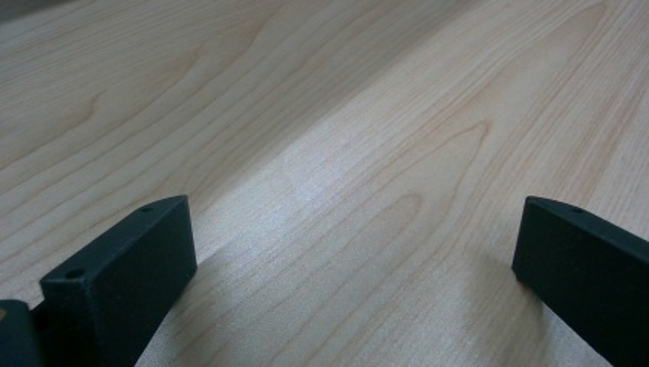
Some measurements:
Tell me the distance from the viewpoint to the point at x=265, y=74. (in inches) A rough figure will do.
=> around 7 in
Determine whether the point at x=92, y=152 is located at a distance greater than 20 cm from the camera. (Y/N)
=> N
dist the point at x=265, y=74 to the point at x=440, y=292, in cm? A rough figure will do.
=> around 14 cm
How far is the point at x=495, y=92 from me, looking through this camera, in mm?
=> around 169 mm
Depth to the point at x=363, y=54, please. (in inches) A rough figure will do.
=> around 7 in
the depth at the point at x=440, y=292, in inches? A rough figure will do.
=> around 4 in
